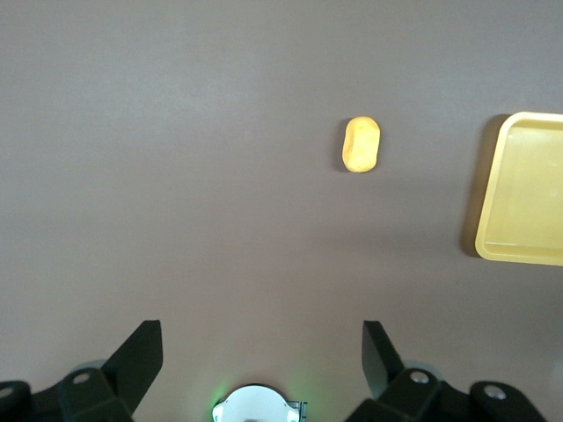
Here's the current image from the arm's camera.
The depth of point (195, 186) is 62.7 cm.
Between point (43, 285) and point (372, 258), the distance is 66.1 cm.
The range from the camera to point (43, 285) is 68.8 cm.
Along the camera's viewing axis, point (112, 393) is 9.4 cm out.
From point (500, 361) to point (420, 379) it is 73.5 cm.
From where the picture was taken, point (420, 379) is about 10.3 cm away.
